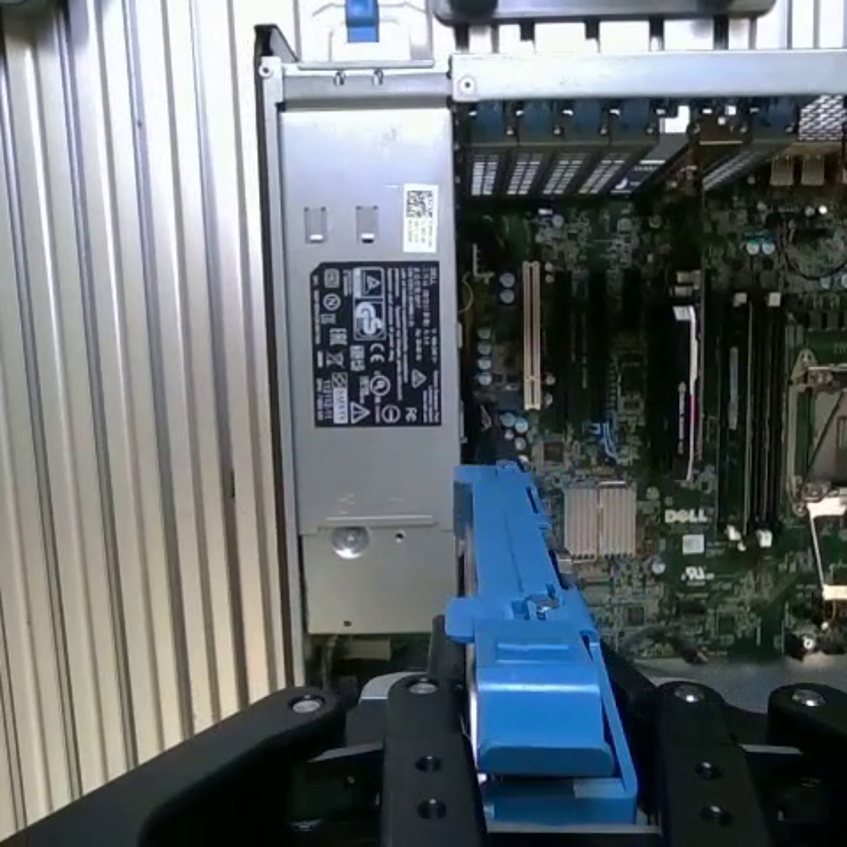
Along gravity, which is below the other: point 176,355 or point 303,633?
Point 176,355.
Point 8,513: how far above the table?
0 mm.
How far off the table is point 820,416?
17 mm.
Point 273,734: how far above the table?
354 mm.
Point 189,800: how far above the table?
369 mm.
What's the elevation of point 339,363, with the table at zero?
173 mm.
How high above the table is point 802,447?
17 mm.
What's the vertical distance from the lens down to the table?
452 mm.
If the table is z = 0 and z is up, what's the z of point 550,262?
22 mm.
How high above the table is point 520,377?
24 mm.
